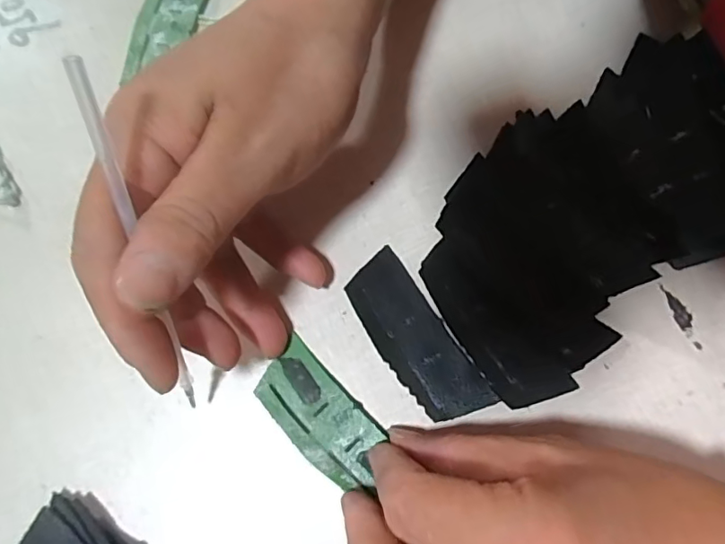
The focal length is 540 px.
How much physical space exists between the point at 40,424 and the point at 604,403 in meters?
0.223

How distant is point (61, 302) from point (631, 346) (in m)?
0.234

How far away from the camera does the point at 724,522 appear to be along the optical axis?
146 millimetres

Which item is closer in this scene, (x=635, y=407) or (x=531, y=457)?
(x=531, y=457)

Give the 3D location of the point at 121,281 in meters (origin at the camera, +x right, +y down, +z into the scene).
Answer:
(-0.064, 0.002, 0.143)

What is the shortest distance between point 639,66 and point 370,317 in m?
0.162

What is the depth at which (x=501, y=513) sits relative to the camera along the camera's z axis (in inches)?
5.56

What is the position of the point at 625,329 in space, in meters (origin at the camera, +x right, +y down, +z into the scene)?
(0.106, 0.023, 0.219)

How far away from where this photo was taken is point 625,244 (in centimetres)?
20.9

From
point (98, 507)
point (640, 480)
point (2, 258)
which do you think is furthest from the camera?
point (2, 258)

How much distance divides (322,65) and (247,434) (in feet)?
0.467

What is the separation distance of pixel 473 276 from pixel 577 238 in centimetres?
4.3

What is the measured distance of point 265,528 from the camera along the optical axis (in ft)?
0.684

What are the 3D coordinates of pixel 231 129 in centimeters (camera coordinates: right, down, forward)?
(-3.7, -4.0, 15.1)

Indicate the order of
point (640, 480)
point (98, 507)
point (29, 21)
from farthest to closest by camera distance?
point (29, 21) > point (98, 507) > point (640, 480)

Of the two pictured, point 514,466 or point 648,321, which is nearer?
point 514,466

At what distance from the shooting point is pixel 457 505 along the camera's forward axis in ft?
0.486

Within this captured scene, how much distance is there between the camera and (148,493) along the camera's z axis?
0.688ft

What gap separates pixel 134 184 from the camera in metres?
0.151

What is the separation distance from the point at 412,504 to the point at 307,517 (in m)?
0.069

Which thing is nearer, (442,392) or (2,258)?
(442,392)

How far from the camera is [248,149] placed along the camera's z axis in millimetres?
153

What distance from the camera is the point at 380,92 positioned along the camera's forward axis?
241 millimetres
